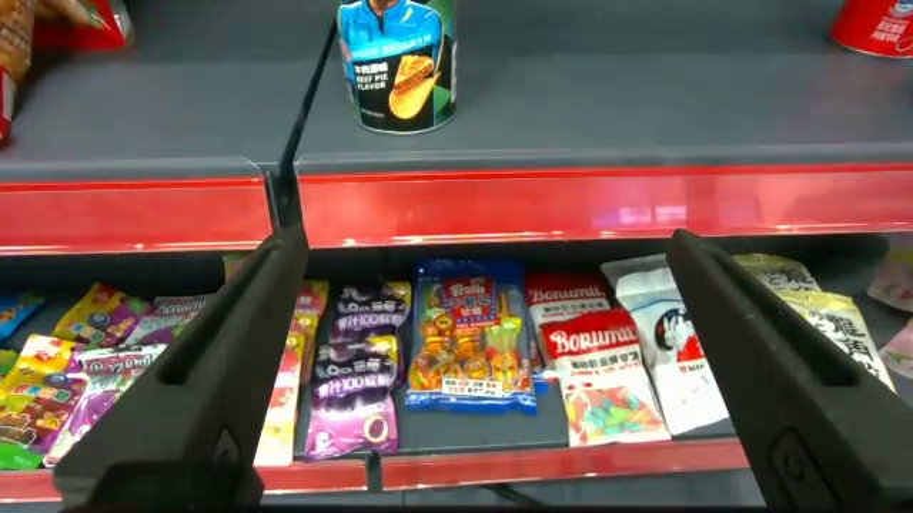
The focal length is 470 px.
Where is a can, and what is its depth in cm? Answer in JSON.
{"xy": [397, 33], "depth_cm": 23.2}
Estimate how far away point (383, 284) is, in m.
0.687
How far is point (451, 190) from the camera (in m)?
0.249
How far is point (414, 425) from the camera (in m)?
0.563
